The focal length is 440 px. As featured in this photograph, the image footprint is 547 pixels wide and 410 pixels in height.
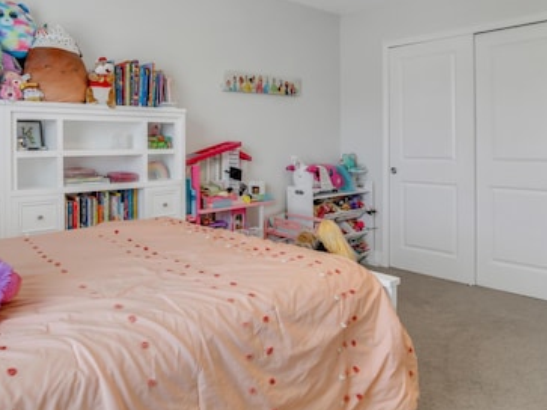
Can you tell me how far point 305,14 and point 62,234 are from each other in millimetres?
3072

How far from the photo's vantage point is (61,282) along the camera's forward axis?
1.46 m

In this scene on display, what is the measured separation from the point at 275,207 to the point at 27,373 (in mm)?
3189

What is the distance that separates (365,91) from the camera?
4.41 metres

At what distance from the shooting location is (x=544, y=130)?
11.6ft

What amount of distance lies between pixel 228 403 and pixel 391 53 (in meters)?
3.75

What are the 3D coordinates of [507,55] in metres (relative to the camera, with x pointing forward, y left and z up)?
(3.62, -1.79, 1.18)

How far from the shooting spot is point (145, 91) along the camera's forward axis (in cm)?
276

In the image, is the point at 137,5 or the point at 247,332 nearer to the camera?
the point at 247,332

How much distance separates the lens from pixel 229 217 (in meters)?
3.49

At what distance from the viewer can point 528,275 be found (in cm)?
375

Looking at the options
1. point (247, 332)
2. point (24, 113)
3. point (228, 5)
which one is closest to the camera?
point (247, 332)

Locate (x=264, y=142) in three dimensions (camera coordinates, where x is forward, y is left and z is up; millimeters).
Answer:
(3869, 94, 557)

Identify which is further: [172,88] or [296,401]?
[172,88]

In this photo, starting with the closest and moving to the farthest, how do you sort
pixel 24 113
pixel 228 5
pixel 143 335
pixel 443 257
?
pixel 143 335 < pixel 24 113 < pixel 228 5 < pixel 443 257

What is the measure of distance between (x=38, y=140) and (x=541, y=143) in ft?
11.6

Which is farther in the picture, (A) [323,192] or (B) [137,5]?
(A) [323,192]

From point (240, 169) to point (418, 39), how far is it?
1.97m

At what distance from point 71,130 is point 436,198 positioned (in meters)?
3.09

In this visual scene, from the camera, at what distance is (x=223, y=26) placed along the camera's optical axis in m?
3.42

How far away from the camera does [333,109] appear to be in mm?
4518

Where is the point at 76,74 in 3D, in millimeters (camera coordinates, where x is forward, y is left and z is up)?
(2411, 1158, 763)

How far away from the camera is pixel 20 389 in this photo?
85 centimetres
